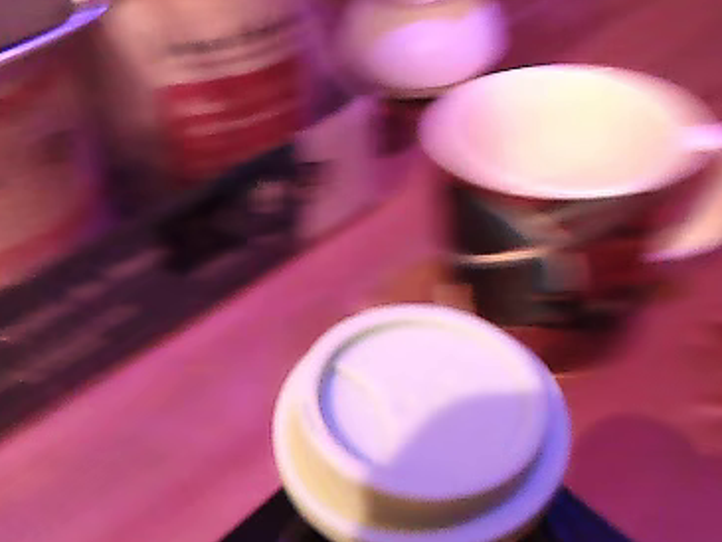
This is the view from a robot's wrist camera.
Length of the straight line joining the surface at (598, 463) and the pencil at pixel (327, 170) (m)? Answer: I can't see the pencil here.
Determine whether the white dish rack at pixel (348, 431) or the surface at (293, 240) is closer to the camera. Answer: I can't find the white dish rack in this picture.
